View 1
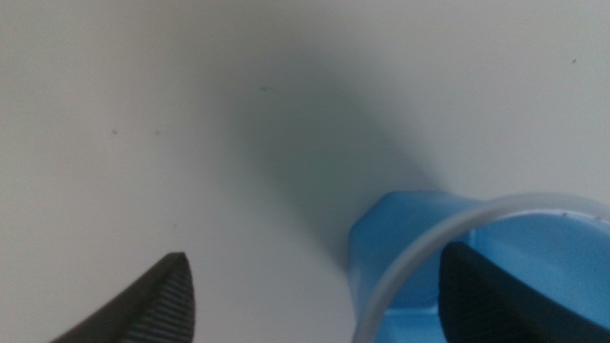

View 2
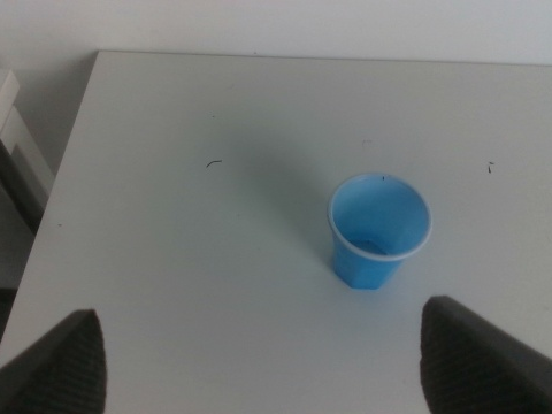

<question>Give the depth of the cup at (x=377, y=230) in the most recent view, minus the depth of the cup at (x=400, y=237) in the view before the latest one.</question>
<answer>27.4 cm</answer>
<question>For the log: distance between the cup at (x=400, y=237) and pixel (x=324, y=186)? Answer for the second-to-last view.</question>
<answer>3.3 cm</answer>
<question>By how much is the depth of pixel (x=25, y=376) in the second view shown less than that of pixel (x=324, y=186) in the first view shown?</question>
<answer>7.7 cm</answer>
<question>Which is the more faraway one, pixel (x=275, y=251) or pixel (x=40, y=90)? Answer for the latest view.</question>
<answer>pixel (x=40, y=90)</answer>
